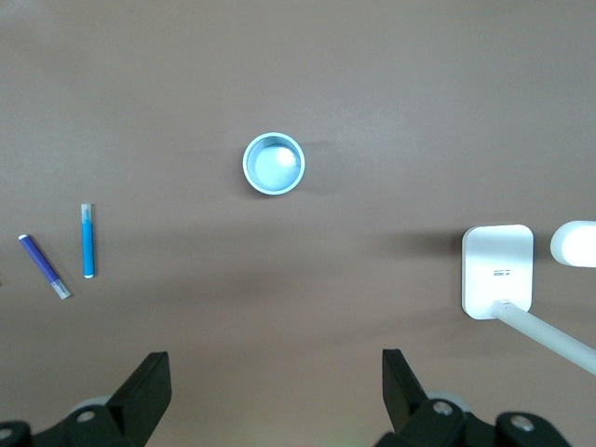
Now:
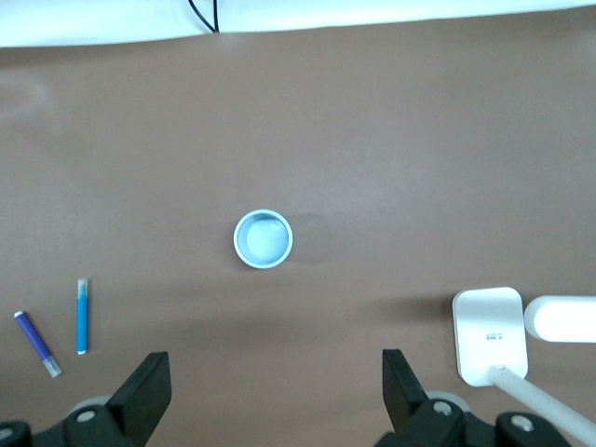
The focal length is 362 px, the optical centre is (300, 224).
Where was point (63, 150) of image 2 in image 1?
[57, 63]
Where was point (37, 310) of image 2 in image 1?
[41, 233]
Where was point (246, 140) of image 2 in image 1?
[256, 57]
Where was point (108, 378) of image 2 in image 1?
[116, 302]
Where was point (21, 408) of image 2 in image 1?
[34, 326]
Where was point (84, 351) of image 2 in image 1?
[91, 275]
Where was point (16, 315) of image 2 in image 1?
[20, 237]
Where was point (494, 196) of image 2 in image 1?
[517, 130]
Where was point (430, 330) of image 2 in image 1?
[438, 264]
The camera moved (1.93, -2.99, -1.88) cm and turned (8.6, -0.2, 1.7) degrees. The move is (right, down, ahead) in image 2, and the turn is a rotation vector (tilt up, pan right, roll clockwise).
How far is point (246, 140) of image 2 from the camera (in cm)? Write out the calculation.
In image 1: (256, 57)
Lens distortion: small
With the camera's turn undone = (256, 57) rotated by (-8.6, 0.2, -1.7) degrees = (256, 120)
Shift in y = 120 − 140 = -20 px
Pixels from centre = 120 − 224 = -104 px
Depth = (focal length × move down − pixels from centre × move ahead) ÷ shift = (362 × (-2.99) − (-104) × (-1.88)) ÷ (-20) = (-1082.38 − 195.52) ÷ (-20) = -1277.9 ÷ (-20) = 63.9 cm
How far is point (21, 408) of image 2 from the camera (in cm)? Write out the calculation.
In image 1: (34, 326)
Lens distortion: small
With the camera's turn undone = (34, 326) rotated by (-8.6, 0.2, -1.7) degrees = (25, 396)
Shift in y = 396 − 408 = -12 px
Pixels from centre = 396 − 224 = 172 px
Depth = (focal length × move down − pixels from centre × move ahead) ÷ shift = (362 × (-2.99) − 172 × (-1.88)) ÷ (-12) = (-1082.38 − (-323.36)) ÷ (-12) = -759.02 ÷ (-12) = 63.3 cm
